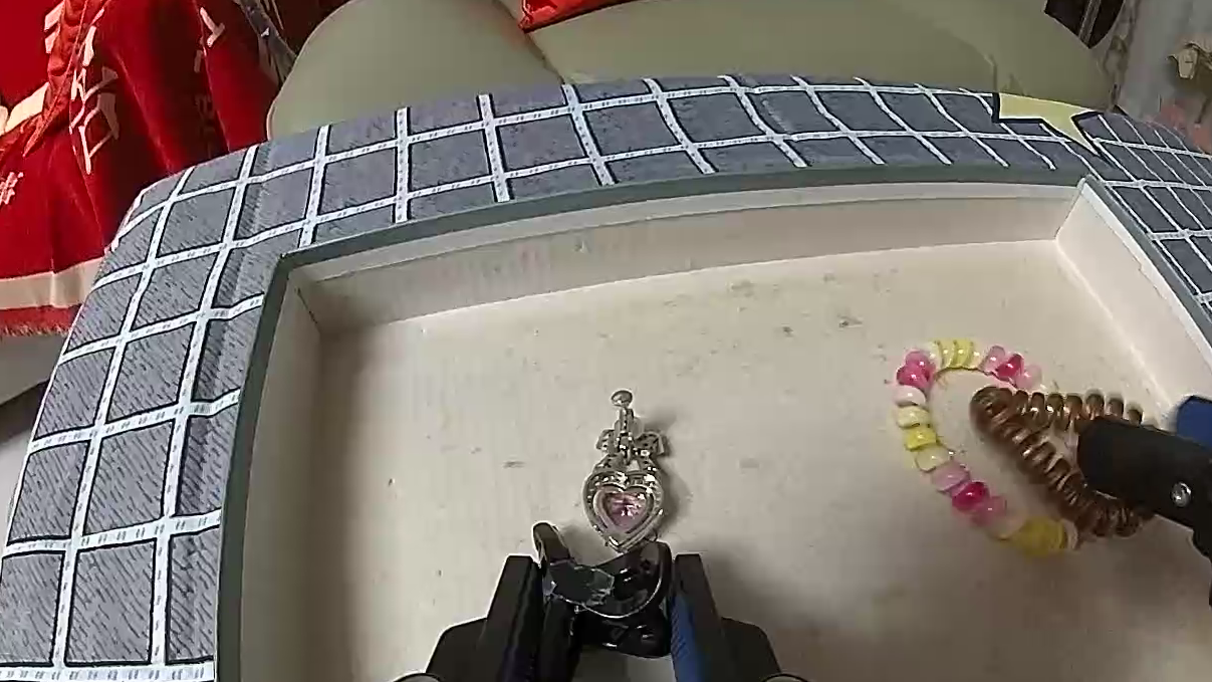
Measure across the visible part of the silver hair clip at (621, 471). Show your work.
Real size ≈ 1.5 cm
Opposite edges: (592, 471), (659, 471)
Size in the image = 659 − 592 = 67 px
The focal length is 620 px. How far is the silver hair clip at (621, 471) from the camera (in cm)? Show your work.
Distance from the camera = focal length × real size / size in the image = 620 × 1.5 / 67 = 13.9 cm
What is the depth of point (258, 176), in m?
0.237
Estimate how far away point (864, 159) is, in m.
0.231
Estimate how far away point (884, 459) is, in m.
0.147
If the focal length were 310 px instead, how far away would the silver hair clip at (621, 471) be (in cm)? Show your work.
Distance from the camera = focal length × real size / size in the image = 310 × 1.5 / 67 = 6.9 cm
